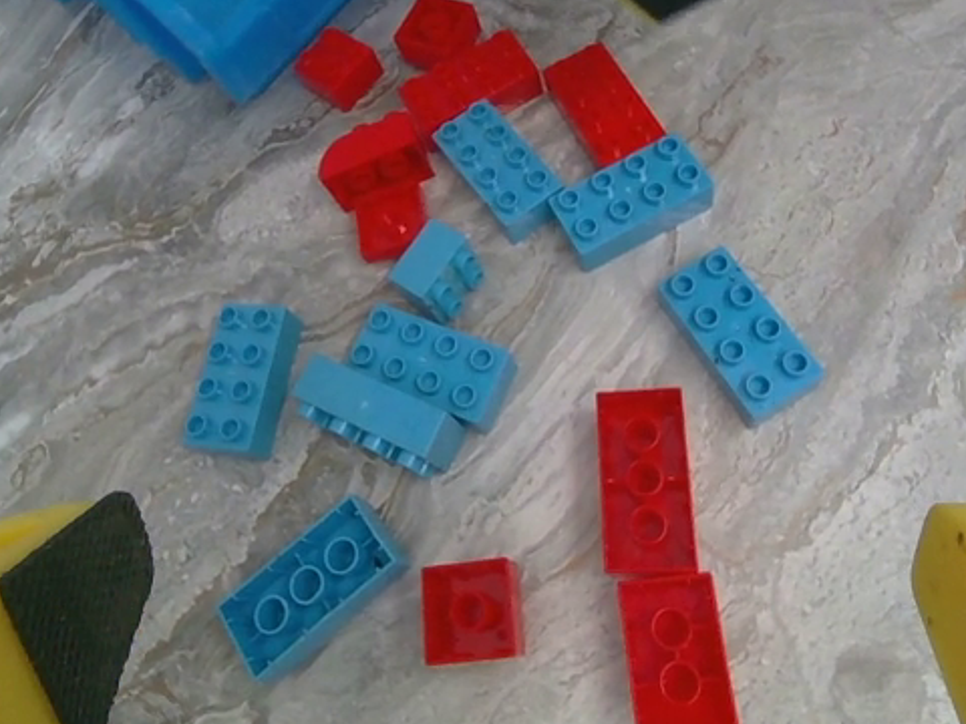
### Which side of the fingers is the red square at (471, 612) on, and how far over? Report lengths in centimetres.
left by 1.6 cm

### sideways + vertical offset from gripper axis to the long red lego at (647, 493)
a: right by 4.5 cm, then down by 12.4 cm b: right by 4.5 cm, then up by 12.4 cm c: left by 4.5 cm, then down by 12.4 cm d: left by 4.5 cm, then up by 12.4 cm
a

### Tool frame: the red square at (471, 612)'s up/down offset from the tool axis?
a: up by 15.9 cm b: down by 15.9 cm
b

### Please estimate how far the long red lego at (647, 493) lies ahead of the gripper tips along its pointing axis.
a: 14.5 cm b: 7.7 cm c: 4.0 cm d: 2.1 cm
a

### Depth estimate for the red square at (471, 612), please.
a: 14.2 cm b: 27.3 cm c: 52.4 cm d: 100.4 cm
b

